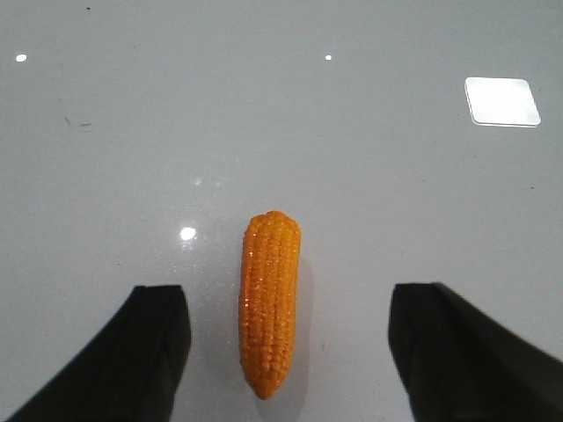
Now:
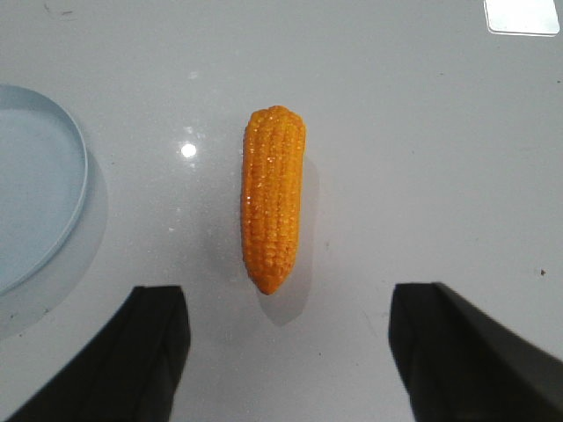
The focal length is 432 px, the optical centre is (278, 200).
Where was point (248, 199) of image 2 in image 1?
[246, 301]
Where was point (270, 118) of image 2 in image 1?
[268, 223]
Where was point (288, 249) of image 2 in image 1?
[284, 352]
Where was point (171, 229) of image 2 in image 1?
hidden
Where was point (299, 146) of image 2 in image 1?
[294, 250]
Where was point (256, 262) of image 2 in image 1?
[253, 366]
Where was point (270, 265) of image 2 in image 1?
[267, 368]
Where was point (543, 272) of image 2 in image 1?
hidden
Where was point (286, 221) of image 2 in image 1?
[283, 323]
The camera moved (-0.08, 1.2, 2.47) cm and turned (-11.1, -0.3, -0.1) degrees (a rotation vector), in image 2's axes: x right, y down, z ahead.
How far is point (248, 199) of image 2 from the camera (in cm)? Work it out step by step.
In image 1: (246, 301)
Lens distortion: small
Corrected for the turn = (246, 301) rotated by (11.1, 0.3, 0.1) degrees = (249, 215)
Parallax in y = 215 - 199 = 16 px
Pixels from centre = 215 - 200 = 15 px
Depth = (focal length × move down - pixels from centre × move ahead) / parallax = (432 × 1.2 - 15 × 2.47) / 16 = (518.4 - 37.05) / 16 = 481.35 / 16 = 30.1 cm
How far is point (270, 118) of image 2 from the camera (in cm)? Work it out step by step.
In image 1: (268, 223)
Lens distortion: small
Corrected for the turn = (268, 223) rotated by (11.1, 0.3, 0.1) degrees = (270, 139)
Parallax in y = 139 - 118 = 21 px
Pixels from centre = 139 - 200 = -61 px
Depth = (focal length × move down - pixels from centre × move ahead) / parallax = (432 × 1.2 - (-61) × 2.47) / 21 = (518.4 - (-150.67)) / 21 = 669.07 / 21 = 31.9 cm
